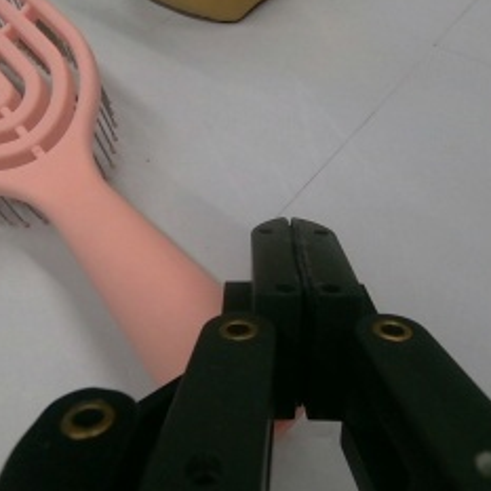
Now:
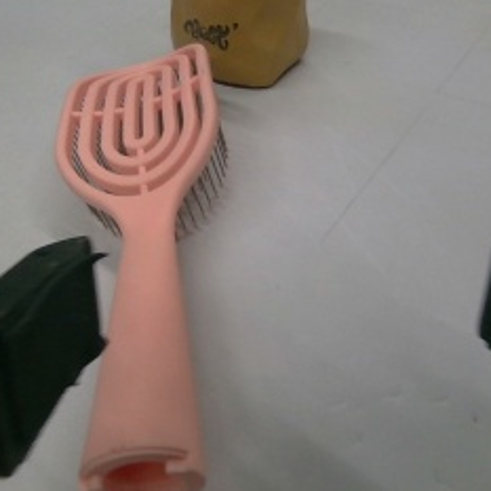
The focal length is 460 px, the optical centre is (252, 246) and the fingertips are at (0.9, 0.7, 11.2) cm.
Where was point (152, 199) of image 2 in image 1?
[57, 160]
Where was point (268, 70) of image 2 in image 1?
[236, 0]
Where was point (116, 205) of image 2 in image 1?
[9, 179]
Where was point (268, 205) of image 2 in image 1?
[210, 173]
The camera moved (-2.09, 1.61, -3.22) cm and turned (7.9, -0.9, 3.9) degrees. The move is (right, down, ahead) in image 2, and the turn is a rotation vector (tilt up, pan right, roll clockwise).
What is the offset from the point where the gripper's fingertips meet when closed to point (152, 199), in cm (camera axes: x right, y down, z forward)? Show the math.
In image 1: (57, 160)
Lens distortion: small
Corrected for the turn = (57, 160) rotated by (-7.9, 0.9, -3.9) degrees = (65, 238)
Shift in x = 65 - 152 = -87 px
Pixels from centre = 65 - 252 = -187 px
Depth = (focal length · move right - pixels from centre · move ahead) / shift = (460 · (-2.09) - (-187) · (-3.22)) / (-87) = (-961.4 - 602.14) / (-87) = -1563.54 / (-87) = 18.0 cm
Right of the camera = (x - centre x) · depth / focal length = (152 - 252) · 18.0 / 460 = -3.9 cm
Down from the camera = (y - centre y) · depth / focal length = (199 - 246) · 18.0 / 460 = -1.8 cm
Offset = (right, down, depth) - fingertips = (-3.9, -1.8, 18.0) - (0.9, 0.7, 11.2) = (-4.8, -2.5, 6.8) cm
If I closed now, would that point be between the fingertips? no
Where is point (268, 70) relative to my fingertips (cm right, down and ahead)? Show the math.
In image 1: (236, 0)
Lens distortion: small
Corrected for the turn = (236, 0) rotated by (-7.9, 0.9, -3.9) degrees = (230, 78)
Shift in x = 230 - 268 = -38 px
Pixels from centre = 230 - 252 = -22 px
Depth = (focal length · move right - pixels from centre · move ahead) / shift = (460 · (-2.09) - (-22) · (-3.22)) / (-38) = (-961.4 - 70.84) / (-38) = -1032.24 / (-38) = 27.2 cm
Right of the camera = (x - centre x) · depth / focal length = (268 - 252) · 27.2 / 460 = 0.9 cm
Down from the camera = (y - centre y) · depth / focal length = (70 - 246) · 27.2 / 460 = -10.4 cm
Offset = (right, down, depth) - fingertips = (0.9, -10.4, 27.2) - (0.9, 0.7, 11.2) = (0.0, -11.1, 16.0) cm
If I closed now, would that point be between the fingertips? no
